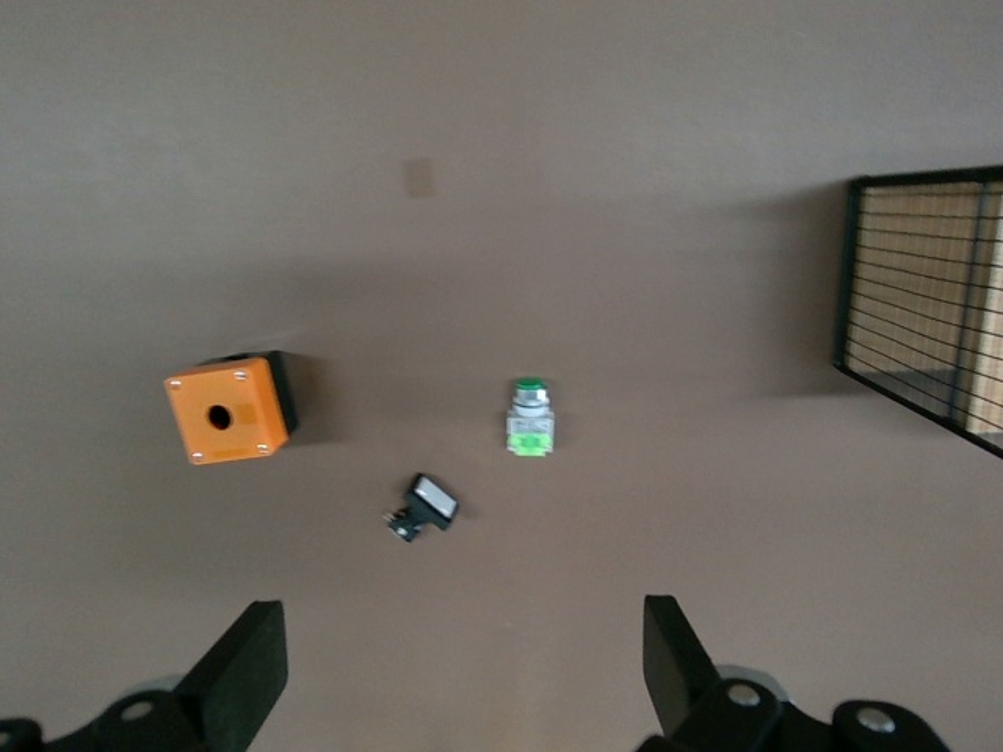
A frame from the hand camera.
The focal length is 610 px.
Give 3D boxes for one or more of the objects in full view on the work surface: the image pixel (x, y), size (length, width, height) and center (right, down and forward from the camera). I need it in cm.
- orange box: [238, 408]; [8.3, 8.1, 6.3]; [-22.6, 2.2, 52.7] cm

